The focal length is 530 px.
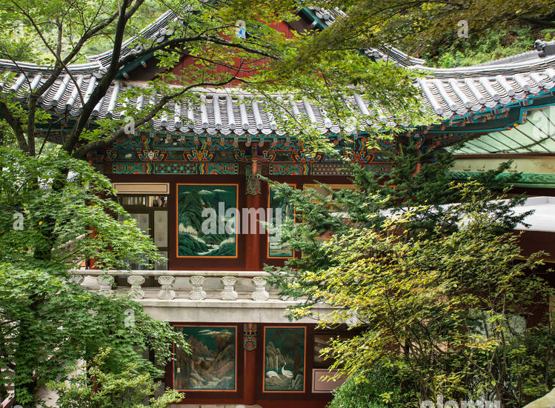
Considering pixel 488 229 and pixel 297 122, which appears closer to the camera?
pixel 488 229

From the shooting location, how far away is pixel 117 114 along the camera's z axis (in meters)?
9.00

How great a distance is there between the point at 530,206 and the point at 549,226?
277 cm

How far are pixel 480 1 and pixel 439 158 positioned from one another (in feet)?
11.4

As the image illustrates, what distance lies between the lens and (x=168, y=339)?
7.11 metres

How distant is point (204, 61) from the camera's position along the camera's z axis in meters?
7.41

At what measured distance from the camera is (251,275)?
1118 cm

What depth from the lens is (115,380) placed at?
5843 millimetres

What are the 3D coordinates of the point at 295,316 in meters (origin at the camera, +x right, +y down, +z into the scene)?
(0.24, 1.56, 7.21)

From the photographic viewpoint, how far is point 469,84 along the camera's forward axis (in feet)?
40.0

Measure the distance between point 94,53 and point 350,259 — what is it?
68.5 feet

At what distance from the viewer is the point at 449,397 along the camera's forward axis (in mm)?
5961

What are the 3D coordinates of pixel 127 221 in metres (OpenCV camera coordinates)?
(-1.95, 0.23, 6.74)

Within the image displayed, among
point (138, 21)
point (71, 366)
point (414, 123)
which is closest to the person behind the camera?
point (71, 366)

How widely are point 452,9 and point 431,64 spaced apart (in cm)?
1493

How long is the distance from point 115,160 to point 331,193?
5204 millimetres

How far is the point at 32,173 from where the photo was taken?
5.78 metres

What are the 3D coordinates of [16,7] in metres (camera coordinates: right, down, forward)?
(-3.16, -2.37, 6.46)

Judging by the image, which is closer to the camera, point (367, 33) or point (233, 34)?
point (367, 33)

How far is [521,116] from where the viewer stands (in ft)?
34.6

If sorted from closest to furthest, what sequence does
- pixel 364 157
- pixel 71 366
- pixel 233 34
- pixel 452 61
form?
pixel 71 366 < pixel 233 34 < pixel 364 157 < pixel 452 61

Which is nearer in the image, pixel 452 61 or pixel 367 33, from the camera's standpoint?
pixel 367 33

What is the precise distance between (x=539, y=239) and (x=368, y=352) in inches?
178
